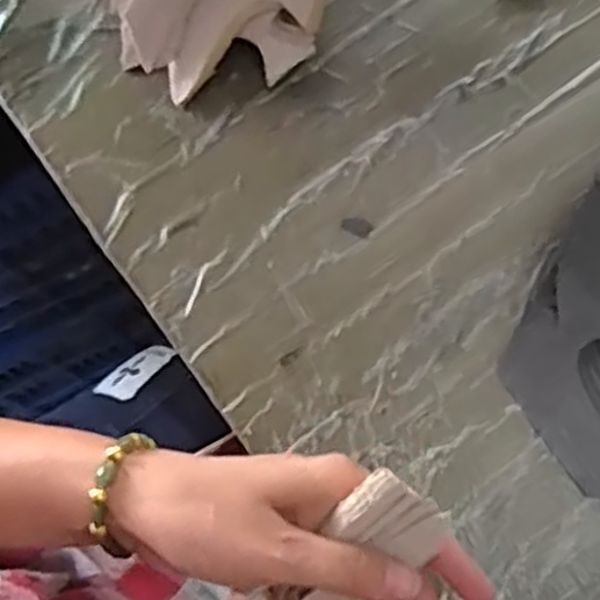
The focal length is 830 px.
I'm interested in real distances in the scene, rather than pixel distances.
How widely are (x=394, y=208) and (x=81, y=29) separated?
0.649 feet

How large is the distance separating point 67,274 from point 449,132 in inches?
20.28

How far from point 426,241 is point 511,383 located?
3.38 inches

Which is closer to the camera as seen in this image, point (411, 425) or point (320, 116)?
point (411, 425)

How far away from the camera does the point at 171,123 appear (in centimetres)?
46.1

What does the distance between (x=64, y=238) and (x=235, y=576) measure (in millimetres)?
540

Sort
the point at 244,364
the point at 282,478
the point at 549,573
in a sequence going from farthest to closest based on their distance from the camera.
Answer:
the point at 244,364 > the point at 549,573 > the point at 282,478

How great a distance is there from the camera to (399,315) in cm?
42.2

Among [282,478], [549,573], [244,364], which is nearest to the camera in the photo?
[282,478]

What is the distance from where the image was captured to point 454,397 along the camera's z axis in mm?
407

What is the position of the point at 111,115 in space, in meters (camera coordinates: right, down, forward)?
(-0.099, -0.097, 0.463)

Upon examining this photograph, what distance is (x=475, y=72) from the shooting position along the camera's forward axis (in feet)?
1.495

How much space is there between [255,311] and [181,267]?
1.79 inches

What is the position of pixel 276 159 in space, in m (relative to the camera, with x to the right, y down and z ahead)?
(-0.011, -0.074, 0.453)

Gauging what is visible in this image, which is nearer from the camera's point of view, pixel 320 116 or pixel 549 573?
pixel 549 573

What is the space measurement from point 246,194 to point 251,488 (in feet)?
0.603

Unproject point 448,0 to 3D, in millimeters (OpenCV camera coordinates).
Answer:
(84, -166, 470)

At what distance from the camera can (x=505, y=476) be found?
0.395m

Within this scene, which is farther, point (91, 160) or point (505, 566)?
point (91, 160)

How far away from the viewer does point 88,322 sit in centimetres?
96.8

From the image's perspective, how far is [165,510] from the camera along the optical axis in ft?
1.022

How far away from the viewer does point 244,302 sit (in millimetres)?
432

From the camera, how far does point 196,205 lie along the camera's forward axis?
44.7 cm
